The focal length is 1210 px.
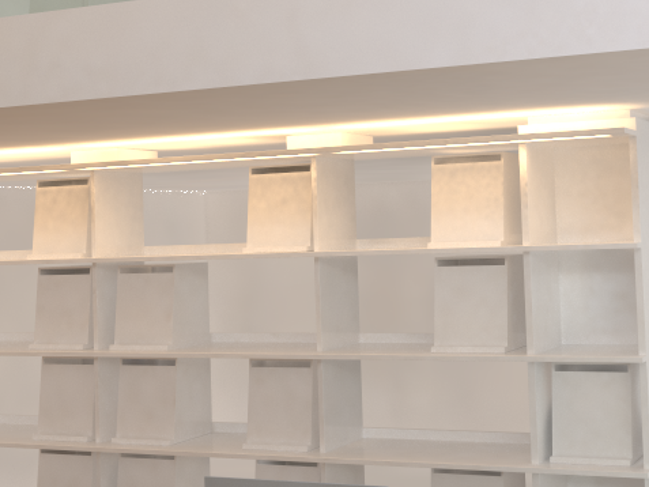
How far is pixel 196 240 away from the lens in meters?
8.96

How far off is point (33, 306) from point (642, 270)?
473 cm

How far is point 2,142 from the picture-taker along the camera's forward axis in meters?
4.04

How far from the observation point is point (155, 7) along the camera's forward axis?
279cm

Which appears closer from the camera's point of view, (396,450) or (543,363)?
(543,363)

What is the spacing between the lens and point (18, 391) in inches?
286

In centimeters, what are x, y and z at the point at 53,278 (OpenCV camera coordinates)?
(-100, 12, 457)

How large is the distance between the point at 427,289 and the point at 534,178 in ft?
15.1

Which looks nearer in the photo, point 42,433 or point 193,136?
point 193,136

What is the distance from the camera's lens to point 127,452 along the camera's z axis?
427 cm

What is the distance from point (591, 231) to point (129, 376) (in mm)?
1729

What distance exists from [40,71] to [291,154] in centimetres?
108

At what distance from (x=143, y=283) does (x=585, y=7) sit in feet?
7.99

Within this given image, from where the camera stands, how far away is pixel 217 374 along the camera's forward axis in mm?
9056

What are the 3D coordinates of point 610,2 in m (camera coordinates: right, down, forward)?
(0.56, -0.47, 2.31)

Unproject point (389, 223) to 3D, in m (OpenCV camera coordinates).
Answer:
(0.46, -0.14, 8.38)

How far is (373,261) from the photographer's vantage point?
845 centimetres

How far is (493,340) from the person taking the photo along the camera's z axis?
3762 millimetres

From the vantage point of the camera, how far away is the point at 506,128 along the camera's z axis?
409 centimetres

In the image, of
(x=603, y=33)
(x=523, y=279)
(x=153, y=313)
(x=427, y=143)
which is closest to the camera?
(x=603, y=33)

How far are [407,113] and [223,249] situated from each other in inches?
50.7

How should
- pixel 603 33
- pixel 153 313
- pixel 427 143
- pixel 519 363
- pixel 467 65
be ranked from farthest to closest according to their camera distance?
pixel 519 363, pixel 153 313, pixel 427 143, pixel 467 65, pixel 603 33

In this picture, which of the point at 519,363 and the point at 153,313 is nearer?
the point at 153,313
